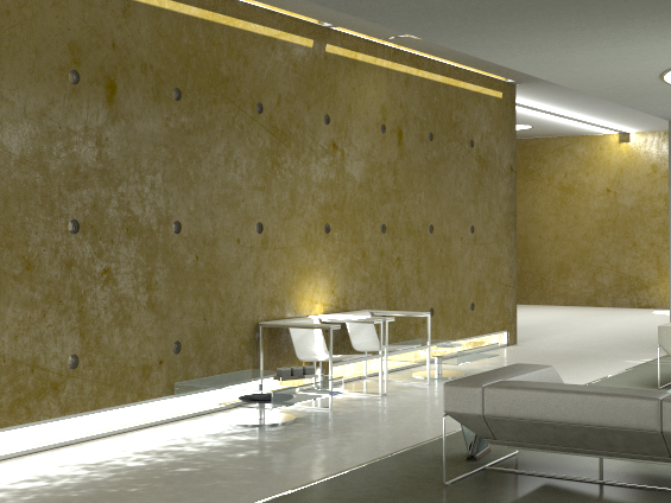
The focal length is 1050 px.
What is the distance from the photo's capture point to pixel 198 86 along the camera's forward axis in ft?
26.9

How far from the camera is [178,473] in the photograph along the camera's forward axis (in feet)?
20.6

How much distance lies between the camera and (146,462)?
6610 millimetres

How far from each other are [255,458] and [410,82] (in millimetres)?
5407

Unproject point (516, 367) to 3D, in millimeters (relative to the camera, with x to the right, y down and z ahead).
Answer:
(1105, 709, 6406)

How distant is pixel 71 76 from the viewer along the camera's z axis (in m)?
7.19

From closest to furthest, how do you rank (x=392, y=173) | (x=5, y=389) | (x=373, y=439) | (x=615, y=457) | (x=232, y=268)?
(x=615, y=457) → (x=5, y=389) → (x=373, y=439) → (x=232, y=268) → (x=392, y=173)

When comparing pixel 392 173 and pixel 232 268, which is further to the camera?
pixel 392 173

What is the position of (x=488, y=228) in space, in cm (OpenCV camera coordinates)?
(184, -28, 1253)

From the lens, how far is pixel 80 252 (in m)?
7.22

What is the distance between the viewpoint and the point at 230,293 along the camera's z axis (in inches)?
336

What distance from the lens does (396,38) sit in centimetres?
1017

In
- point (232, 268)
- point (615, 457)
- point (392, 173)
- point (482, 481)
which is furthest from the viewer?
point (392, 173)

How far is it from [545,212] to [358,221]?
1093cm

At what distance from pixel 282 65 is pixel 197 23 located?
1096mm

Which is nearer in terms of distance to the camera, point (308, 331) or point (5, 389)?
point (5, 389)

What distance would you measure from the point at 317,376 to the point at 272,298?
1.12m

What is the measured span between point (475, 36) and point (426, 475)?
2.84m

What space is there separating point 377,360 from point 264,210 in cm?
222

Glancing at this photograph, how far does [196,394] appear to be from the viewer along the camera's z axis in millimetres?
8112

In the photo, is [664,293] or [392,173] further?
[664,293]

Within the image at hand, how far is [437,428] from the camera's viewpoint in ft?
24.8

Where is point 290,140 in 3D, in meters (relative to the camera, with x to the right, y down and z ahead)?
(-0.39, -0.97, 9.18)
